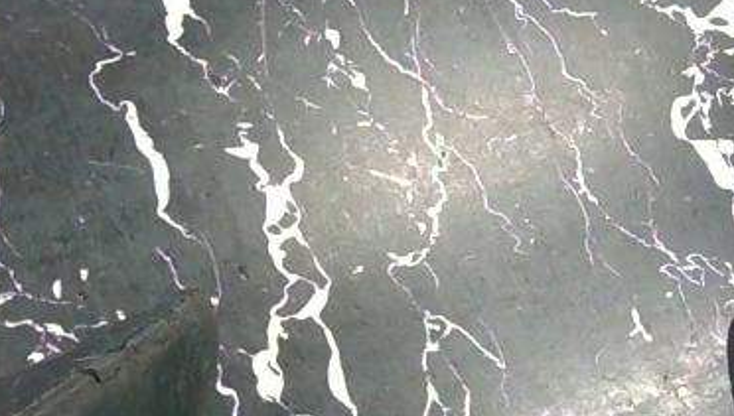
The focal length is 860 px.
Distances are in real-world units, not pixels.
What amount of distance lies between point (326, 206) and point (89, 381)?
0.875 feet

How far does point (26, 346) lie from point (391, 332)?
0.483 feet

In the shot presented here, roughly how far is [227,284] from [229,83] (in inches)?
3.39

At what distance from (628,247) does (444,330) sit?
0.294 feet

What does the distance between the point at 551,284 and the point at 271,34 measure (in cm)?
16.4

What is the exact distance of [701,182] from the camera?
14.65 inches

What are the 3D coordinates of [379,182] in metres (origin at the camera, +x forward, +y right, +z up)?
(0.373, 0.007, 0.011)

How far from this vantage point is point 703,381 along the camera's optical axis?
1.186ft

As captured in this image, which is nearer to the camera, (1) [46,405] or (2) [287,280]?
(1) [46,405]

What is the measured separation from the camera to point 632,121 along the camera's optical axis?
37.6 cm

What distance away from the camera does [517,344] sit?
0.364 metres

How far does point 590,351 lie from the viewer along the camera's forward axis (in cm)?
36.3

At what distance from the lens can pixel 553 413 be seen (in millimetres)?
360

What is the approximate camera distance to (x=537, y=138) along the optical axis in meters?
0.375

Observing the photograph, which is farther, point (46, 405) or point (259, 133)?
point (259, 133)

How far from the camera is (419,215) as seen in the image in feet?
1.217

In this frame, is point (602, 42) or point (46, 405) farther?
point (602, 42)

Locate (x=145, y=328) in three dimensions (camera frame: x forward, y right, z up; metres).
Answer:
(0.125, -0.031, -0.017)

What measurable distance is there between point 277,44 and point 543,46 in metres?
0.118

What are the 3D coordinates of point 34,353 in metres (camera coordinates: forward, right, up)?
(0.365, -0.132, -0.059)

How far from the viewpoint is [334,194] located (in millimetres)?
372
